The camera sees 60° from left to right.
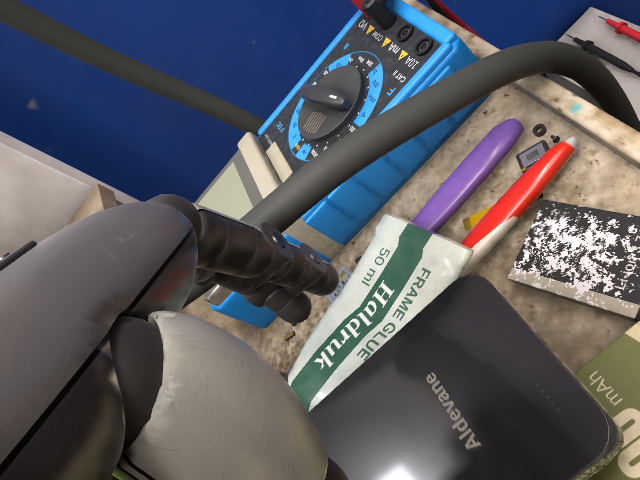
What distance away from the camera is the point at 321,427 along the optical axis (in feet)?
0.680

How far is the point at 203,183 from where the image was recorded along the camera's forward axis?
2.208 feet

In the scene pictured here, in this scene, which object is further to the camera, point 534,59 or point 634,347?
point 534,59

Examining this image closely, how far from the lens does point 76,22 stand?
0.523m

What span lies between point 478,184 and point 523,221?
28 millimetres

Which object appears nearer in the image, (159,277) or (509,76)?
(159,277)

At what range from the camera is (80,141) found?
0.592 metres

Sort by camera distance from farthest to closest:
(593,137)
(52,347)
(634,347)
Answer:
1. (593,137)
2. (634,347)
3. (52,347)

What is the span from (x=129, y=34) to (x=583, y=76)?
1.460 ft

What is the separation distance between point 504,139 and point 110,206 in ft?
0.808

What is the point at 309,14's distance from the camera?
59.2 cm

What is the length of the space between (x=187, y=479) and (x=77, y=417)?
2.0 centimetres

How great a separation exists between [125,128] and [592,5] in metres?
0.598

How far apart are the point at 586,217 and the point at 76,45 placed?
0.863 ft

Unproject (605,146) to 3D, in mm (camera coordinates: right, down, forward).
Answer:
(108, -35, 209)

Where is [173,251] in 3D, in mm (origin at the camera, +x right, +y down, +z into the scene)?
(-26, 2, 97)

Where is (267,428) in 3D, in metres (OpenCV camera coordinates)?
(-0.008, 0.027, 0.079)

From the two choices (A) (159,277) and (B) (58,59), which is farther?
(B) (58,59)

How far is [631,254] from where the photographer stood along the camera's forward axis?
0.593ft

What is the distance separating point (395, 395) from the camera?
0.193 metres

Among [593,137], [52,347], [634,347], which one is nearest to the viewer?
[52,347]

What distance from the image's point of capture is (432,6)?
0.306m

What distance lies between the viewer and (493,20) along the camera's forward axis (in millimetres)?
671
